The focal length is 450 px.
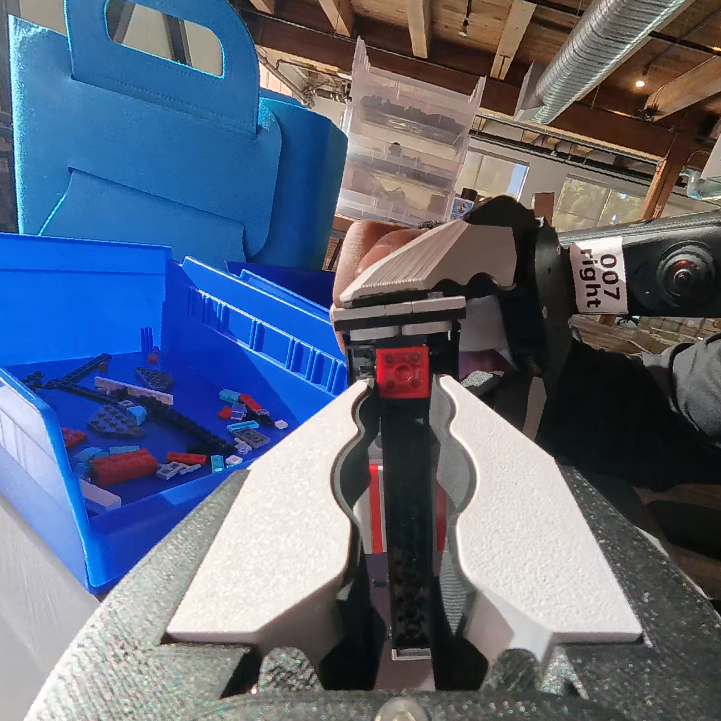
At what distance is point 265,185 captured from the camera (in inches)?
20.31

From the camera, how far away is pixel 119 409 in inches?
14.08

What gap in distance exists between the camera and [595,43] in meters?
3.669

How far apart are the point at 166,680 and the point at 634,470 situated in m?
0.422

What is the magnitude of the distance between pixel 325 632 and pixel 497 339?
185 millimetres

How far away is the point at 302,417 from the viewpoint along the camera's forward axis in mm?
375

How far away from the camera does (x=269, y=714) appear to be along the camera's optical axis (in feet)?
0.154

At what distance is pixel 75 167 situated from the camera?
21.09 inches

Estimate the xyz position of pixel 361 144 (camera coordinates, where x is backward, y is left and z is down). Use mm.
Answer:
(-1676, -22, -719)

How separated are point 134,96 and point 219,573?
0.560m

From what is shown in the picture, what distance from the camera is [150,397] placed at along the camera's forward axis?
1.225 ft

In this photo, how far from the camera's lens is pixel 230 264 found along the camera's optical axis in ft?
1.611

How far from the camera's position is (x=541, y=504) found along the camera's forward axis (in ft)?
0.259

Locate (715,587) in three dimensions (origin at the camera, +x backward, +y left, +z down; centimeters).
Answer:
(-35.3, -32.6, 20.8)

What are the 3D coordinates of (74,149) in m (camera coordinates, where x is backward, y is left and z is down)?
(-0.531, 0.289, -0.208)
